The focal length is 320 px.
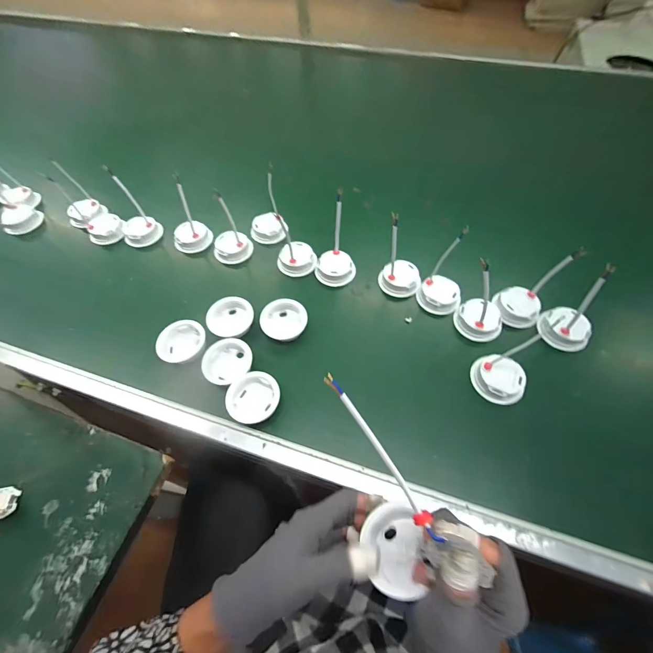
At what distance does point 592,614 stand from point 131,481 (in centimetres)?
99.2

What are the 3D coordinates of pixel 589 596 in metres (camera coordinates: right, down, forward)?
(0.577, 0.593, 0.706)

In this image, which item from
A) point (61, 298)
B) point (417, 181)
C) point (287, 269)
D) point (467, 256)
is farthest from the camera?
point (417, 181)

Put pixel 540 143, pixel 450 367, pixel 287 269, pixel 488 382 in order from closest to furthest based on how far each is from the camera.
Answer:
pixel 488 382
pixel 450 367
pixel 287 269
pixel 540 143

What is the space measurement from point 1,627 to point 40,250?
63.8 cm

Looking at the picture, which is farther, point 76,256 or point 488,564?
point 76,256

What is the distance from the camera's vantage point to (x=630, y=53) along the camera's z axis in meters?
1.158

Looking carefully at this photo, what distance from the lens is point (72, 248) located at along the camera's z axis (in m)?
0.684

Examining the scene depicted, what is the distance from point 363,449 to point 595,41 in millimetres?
1737

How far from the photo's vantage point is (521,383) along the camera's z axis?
44.9 cm

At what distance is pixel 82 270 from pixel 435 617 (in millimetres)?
818

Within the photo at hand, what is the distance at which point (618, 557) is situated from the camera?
1.151 ft

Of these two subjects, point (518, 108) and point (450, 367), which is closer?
point (450, 367)

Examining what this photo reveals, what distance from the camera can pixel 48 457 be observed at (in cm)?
45.4

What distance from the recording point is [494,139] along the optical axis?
1254mm

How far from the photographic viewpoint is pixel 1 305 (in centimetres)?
65.7

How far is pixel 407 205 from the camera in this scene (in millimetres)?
1613

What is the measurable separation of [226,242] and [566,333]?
0.586 m

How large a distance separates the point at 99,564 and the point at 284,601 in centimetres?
28.1

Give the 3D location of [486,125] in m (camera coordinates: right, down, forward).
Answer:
(0.632, -0.793, 1.270)

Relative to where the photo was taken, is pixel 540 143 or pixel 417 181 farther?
pixel 417 181

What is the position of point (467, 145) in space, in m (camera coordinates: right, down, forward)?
(0.591, -0.760, 1.351)

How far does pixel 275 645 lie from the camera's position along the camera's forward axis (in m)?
0.414
